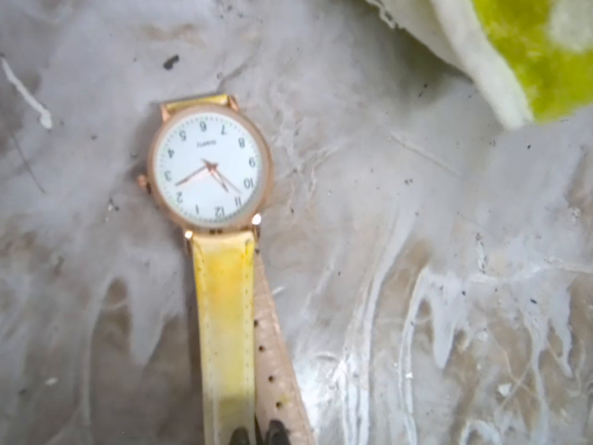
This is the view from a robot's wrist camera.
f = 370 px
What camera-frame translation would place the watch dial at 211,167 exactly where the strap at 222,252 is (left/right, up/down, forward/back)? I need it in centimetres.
right: 0.3, then down: 2.0, then forward: 0.2
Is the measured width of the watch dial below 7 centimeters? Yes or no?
Yes.
